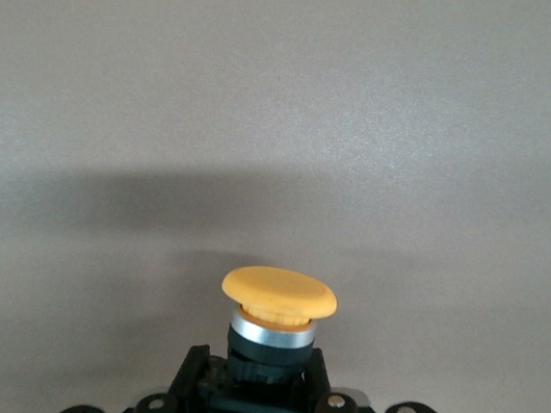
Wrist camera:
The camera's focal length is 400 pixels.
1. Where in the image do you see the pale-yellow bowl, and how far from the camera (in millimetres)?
not found
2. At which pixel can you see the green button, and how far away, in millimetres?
green button not found
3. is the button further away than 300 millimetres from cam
no
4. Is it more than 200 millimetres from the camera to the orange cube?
not in this picture
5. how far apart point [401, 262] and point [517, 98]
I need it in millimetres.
98 millimetres
